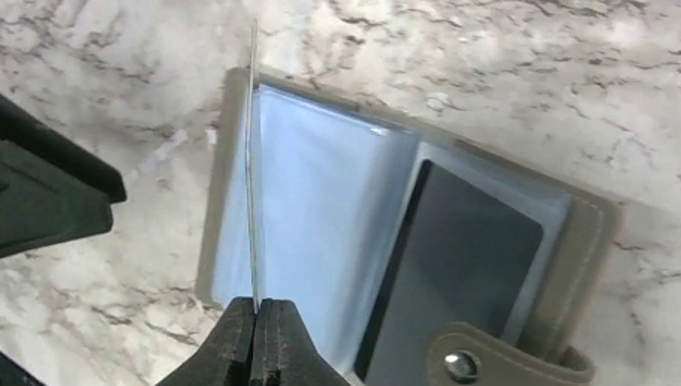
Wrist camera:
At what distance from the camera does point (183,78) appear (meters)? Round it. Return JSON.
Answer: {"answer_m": 0.28}
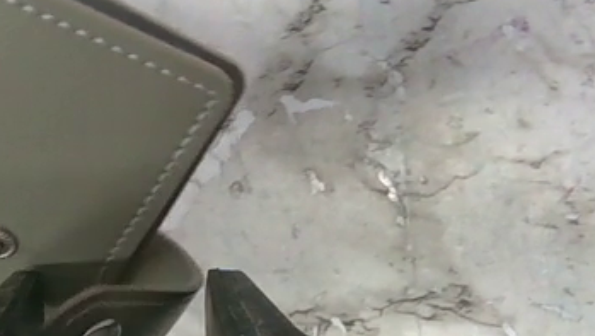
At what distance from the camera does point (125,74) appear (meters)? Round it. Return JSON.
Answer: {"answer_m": 0.12}
